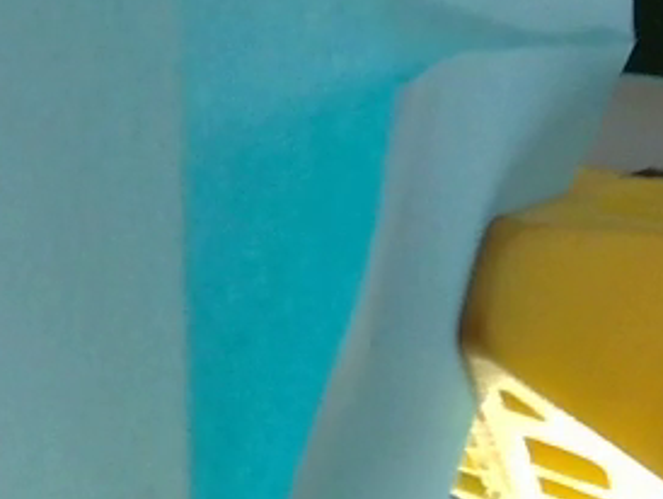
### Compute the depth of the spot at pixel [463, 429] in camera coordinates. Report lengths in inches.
The spot at pixel [463, 429] sits about 4.4 inches away.

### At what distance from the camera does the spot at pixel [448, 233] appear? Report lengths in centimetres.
9.8 centimetres or so.

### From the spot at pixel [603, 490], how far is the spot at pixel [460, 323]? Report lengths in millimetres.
roughly 33 millimetres

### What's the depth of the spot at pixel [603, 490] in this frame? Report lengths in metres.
Approximately 0.123 metres.

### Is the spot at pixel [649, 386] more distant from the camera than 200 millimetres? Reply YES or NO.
NO.

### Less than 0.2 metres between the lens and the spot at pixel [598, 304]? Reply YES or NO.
YES.

